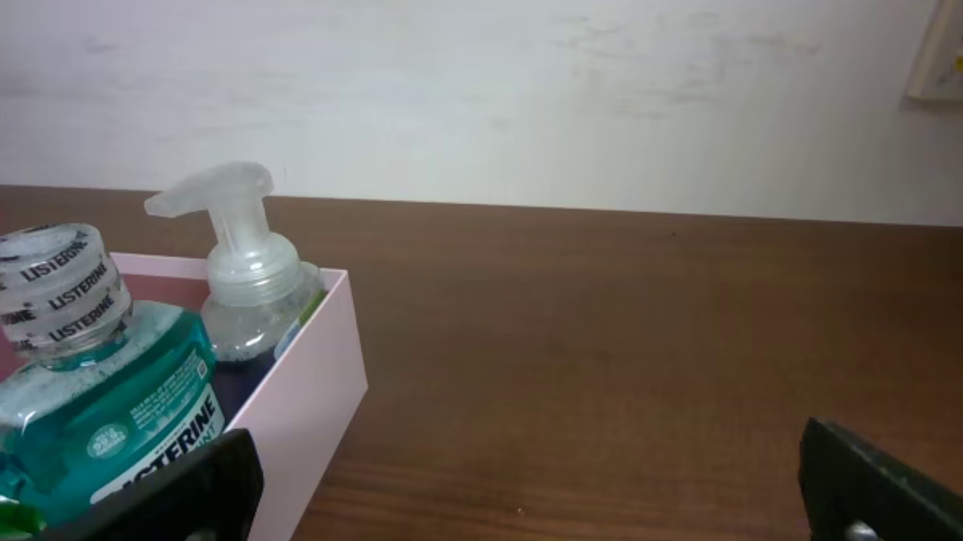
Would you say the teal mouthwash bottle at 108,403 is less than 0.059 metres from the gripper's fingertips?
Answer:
No.
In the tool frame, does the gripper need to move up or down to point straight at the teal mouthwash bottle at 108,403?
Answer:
Down.
